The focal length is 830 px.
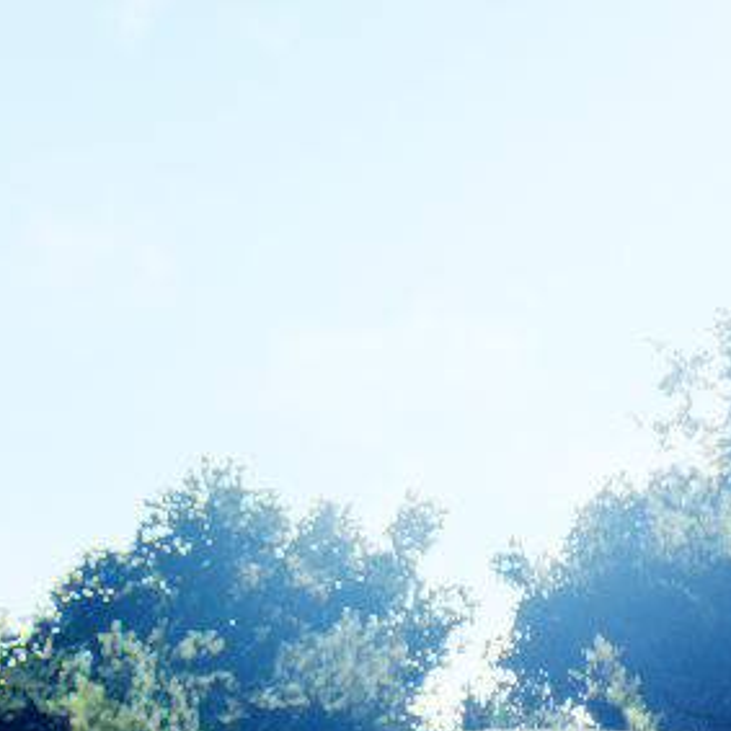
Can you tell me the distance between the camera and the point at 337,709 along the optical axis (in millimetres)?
45811

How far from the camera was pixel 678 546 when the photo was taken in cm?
7486

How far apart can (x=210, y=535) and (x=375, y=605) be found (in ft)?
35.2

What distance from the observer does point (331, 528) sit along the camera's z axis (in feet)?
184

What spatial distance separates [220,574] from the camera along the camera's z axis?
50.6 meters

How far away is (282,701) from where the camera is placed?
153ft

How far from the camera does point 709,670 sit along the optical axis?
236 ft

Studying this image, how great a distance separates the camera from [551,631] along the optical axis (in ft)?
261

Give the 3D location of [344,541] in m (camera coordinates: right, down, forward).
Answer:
(-0.56, 12.05, 59.64)

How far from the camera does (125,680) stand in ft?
143

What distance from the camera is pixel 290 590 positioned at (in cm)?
5026

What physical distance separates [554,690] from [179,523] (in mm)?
44283

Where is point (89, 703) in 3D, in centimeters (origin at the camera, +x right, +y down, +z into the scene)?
(-1062, 1393, 3919)

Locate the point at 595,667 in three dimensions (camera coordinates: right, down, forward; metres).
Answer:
(18.21, 23.38, 63.36)
